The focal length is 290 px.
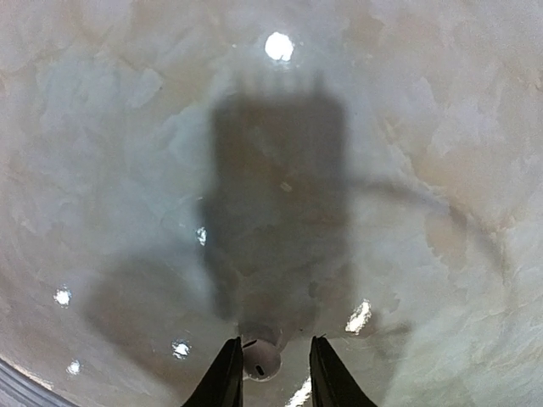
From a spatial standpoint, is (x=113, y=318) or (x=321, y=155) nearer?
(x=321, y=155)

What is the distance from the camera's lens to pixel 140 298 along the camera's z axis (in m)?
0.098

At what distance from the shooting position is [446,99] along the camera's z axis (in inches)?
2.83

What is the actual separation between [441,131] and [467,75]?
0.020 meters

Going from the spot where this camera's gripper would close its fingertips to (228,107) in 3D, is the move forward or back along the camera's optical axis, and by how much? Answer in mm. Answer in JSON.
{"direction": "back", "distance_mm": 18}

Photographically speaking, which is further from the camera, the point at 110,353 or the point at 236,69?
the point at 110,353

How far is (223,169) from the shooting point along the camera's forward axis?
3.17 inches

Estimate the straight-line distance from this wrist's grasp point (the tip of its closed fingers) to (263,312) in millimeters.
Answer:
15

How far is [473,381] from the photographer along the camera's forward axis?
0.119m

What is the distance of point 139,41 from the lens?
6.8cm

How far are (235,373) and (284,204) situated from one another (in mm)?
53

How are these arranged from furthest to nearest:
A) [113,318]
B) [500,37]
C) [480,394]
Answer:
[480,394], [113,318], [500,37]

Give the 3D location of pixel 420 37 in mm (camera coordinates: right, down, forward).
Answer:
(42, -47, 66)

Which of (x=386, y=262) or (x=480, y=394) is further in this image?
(x=480, y=394)

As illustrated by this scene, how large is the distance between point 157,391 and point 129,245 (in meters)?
0.089

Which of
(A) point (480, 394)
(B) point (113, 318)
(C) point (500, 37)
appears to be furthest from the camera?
(A) point (480, 394)

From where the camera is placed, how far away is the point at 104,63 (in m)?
0.070

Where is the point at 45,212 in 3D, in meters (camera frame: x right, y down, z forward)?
(-0.087, 0.004, 0.087)

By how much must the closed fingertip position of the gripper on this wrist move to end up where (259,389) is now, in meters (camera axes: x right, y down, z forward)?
(-0.008, 0.034, 0.021)

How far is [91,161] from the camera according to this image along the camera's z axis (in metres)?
0.080

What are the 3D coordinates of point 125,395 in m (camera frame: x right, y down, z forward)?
(-0.084, 0.110, 0.124)

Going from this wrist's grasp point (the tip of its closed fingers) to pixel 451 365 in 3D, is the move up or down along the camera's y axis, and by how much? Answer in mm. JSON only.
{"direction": "down", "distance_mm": 30}

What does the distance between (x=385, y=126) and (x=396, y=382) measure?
12.0 cm

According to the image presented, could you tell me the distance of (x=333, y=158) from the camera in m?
0.079

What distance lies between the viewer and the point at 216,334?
10.2cm

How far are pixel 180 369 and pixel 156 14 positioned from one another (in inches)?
5.38

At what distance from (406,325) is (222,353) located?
0.236 feet
